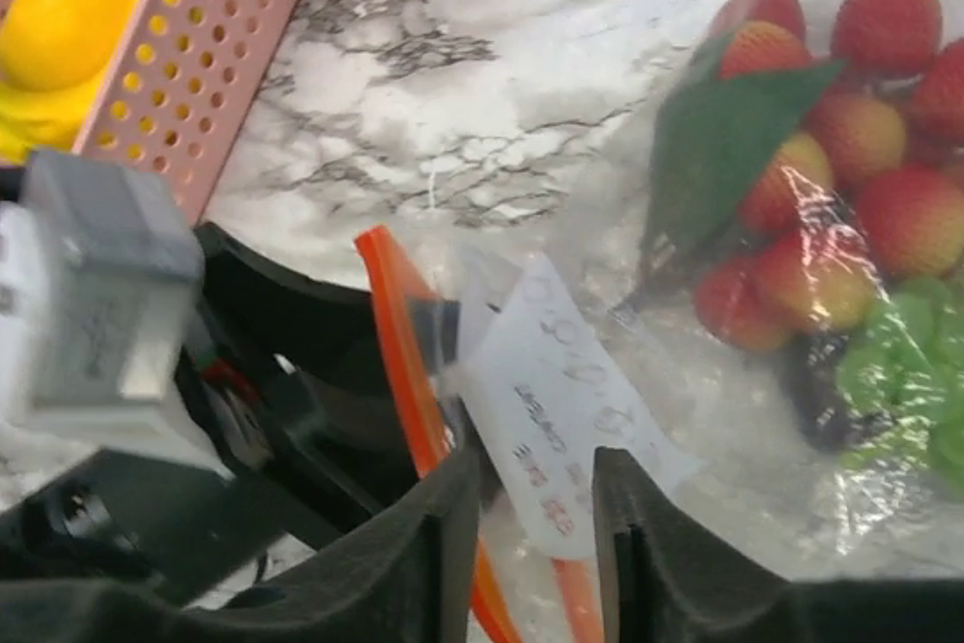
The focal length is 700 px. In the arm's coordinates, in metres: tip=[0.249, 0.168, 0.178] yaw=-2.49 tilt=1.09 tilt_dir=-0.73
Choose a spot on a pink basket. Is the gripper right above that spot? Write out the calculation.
Pink basket: pixel (203, 34)
Where the gripper would land: (668, 479)
Offset right in the image ~ -0.219 m
Offset up in the image ~ 0.224 m
Image right, in the arm's axes = (cos(yaw), sin(yaw)) = (cos(-2.49), sin(-2.49)) = (-0.795, -0.606)
Image up, in the arm's axes = (-sin(yaw), cos(yaw)) = (0.606, -0.795)
Move = offset right * image right + offset up * image up = -0.219 * (-0.795, -0.606) + 0.224 * (0.606, -0.795) = (0.310, -0.045) m
Goal = tip + move = (0.249, 0.168) + (0.310, -0.045) = (0.559, 0.123) m
Length of the move = sqrt(0.310**2 + (-0.045)**2) = 0.313 m
Lined up (within 0.02 m)? 0.313 >= 0.02, so no
